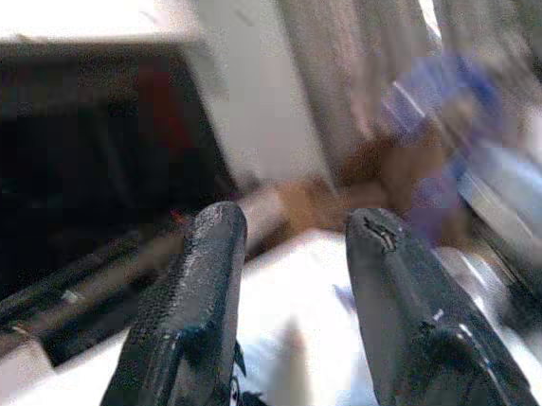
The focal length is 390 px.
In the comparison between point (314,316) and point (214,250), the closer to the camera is point (214,250).
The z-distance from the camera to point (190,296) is 6.1 cm.
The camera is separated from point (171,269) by 7.2 cm.
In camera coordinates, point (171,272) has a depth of 7.0 cm.
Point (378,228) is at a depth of 8.2 cm.
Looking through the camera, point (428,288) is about 6.5 cm away.
